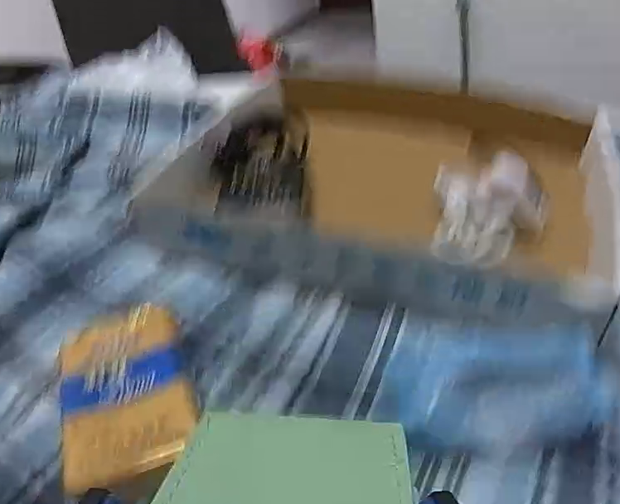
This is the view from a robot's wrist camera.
> Please report the distance between the lens and the spot at pixel (264, 22). Tell me briefly.
Looks like 323.4 centimetres.
> At what distance from the camera does the spot at pixel (595, 433) appear? Tell me briefly.
It's 16.9 centimetres away.
> camera to the spot at pixel (38, 493) distance pls
Tell me briefly.
The camera is 16.6 centimetres from the spot at pixel (38, 493).
> Find the distance between the spot at pixel (264, 22) and the spot at pixel (595, 433). Tell me briefly.
That's roughly 350.2 centimetres.
> Estimate the true distance between the spot at pixel (137, 197) and the spot at pixel (102, 452). Tell me briefly.
Close to 14.6 centimetres.
